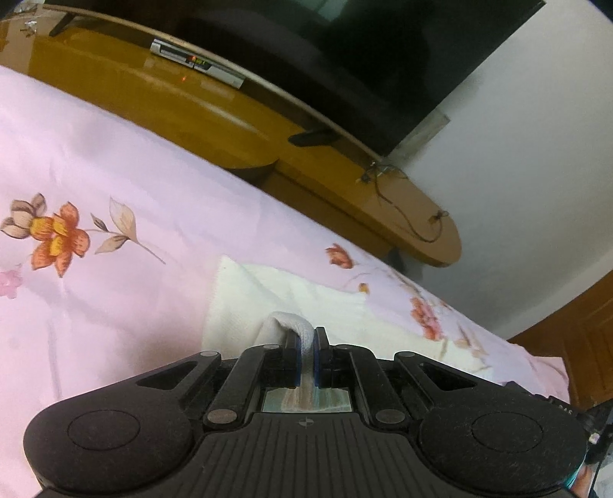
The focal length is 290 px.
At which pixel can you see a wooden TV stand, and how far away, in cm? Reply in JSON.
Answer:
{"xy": [192, 96], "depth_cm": 49.8}

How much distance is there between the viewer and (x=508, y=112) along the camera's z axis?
27.96 inches

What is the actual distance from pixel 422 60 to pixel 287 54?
0.301 meters

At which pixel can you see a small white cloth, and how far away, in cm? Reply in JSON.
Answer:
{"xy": [307, 299], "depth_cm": 24.0}

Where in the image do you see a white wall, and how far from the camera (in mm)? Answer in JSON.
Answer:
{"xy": [536, 153], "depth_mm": 782}

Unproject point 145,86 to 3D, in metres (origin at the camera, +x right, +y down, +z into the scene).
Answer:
(-0.334, -0.370, 0.443)

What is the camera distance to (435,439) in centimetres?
5.0

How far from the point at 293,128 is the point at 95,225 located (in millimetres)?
572

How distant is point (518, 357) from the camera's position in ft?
1.763

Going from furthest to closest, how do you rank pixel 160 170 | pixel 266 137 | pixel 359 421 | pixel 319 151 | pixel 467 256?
pixel 467 256 → pixel 319 151 → pixel 266 137 → pixel 160 170 → pixel 359 421

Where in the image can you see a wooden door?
(586,345)

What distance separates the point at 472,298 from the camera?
1.386m

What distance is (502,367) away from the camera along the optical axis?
43.5 centimetres

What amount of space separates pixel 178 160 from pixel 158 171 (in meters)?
0.030

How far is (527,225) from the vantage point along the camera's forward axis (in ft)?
3.317

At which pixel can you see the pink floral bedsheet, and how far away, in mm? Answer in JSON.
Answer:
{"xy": [115, 184], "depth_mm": 183}

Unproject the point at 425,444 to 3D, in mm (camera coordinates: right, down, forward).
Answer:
(25, 38, 49)

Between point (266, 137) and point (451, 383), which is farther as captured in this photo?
point (266, 137)

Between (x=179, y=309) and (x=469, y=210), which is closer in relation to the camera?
(x=179, y=309)

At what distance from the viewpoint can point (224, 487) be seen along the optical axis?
0.038 metres

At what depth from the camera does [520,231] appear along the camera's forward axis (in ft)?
3.414

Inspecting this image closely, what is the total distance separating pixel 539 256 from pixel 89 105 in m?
1.687

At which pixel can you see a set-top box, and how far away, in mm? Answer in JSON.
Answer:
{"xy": [195, 63], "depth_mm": 530}
